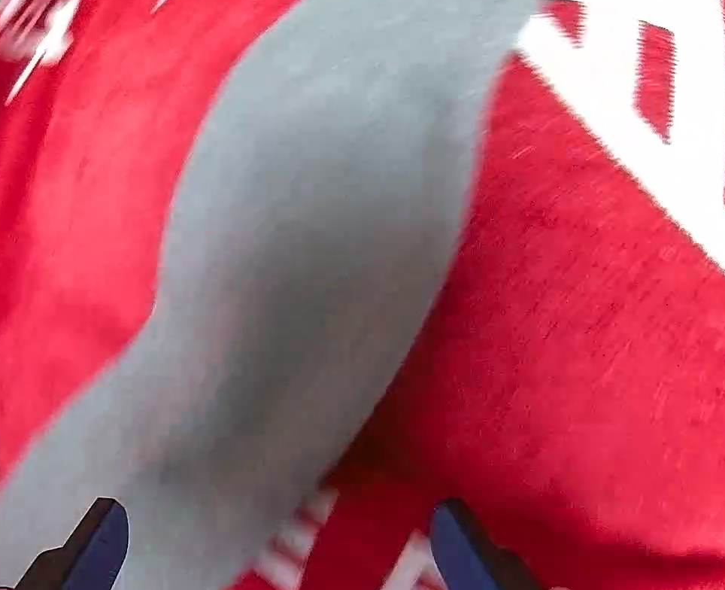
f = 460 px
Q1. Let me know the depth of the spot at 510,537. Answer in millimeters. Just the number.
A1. 114

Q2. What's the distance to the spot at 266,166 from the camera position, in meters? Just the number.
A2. 0.160

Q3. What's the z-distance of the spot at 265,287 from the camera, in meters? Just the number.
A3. 0.157

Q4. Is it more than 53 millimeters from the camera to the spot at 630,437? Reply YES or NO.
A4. YES

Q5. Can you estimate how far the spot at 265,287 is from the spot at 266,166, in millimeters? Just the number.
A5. 44

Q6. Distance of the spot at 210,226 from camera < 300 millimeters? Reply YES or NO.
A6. YES

